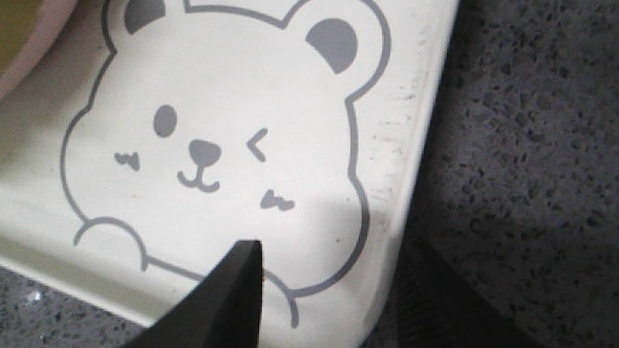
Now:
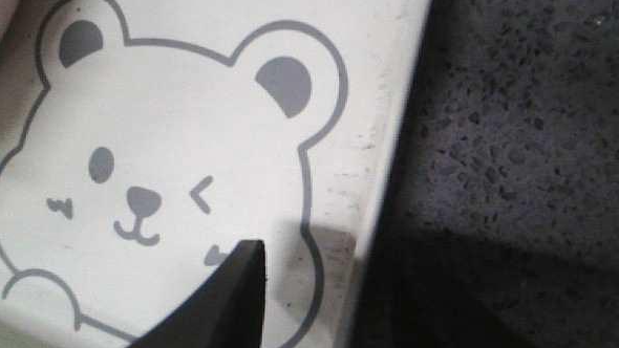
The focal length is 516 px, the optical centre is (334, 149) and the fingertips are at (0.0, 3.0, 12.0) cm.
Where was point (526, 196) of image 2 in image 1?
[552, 138]
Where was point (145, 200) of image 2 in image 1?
[206, 152]
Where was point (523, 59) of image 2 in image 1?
[550, 14]
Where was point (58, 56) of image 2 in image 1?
[123, 23]
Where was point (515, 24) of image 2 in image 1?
out of view
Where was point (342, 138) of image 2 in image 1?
[385, 90]
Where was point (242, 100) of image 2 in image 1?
[294, 59]
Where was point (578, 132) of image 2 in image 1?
[599, 79]
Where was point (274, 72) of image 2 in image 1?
[323, 33]
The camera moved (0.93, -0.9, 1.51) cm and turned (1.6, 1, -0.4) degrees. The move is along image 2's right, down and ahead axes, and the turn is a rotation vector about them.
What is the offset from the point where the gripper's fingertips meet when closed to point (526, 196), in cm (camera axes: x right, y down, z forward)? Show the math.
Same point in image 1: (552, 138)
Lens distortion: small
Without the rotation = (552, 138) rotated by (-1.6, -1, 0.4) degrees = (541, 154)
Parallax in y = 154 − 196 = -42 px
Pixels from centre = 154 − 149 = 5 px
Depth = (focal length × move down − pixels from centre × move ahead) / parallax = (516 × (-0.9) − 5 × 1.51) / (-42) = (-464.4 − 7.55) / (-42) = -471.95 / (-42) = 11.2 cm
Right of the camera = (x − centre x) × depth / focal length = (526 − 334) × 11.2 / 516 = 4.2 cm
Down from the camera = (y − centre y) × depth / focal length = (196 − 149) × 11.2 / 516 = 1.0 cm
Offset = (right, down, depth) − fingertips = (4.2, 1.0, 11.2) − (0.0, 3.0, 12.0) = (4.2, -2.0, -0.8) cm
Between the fingers? no
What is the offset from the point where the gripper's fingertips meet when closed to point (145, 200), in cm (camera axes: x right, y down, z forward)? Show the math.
Same point in image 1: (206, 152)
Lens distortion: small
Without the rotation = (206, 152) rotated by (-1.6, -1, 0.4) degrees = (196, 166)
Parallax in x = 196 − 145 = 51 px
Pixels from centre = 196 − 334 = -138 px
Depth = (focal length × move right − pixels from centre × move ahead) / parallax = (516 × 0.93 − (-138) × 1.51) / 51 = (479.88 − (-208.38)) / 51 = 688.26 / 51 = 13.5 cm
Right of the camera = (x − centre x) × depth / focal length = (145 − 334) × 13.5 / 516 = -4.9 cm
Down from the camera = (y − centre y) × depth / focal length = (200 − 149) × 13.5 / 516 = 1.3 cm
Offset = (right, down, depth) − fingertips = (-4.9, 1.3, 13.5) − (0.0, 3.0, 12.0) = (-4.9, -1.7, 1.5) cm
Between the fingers? no
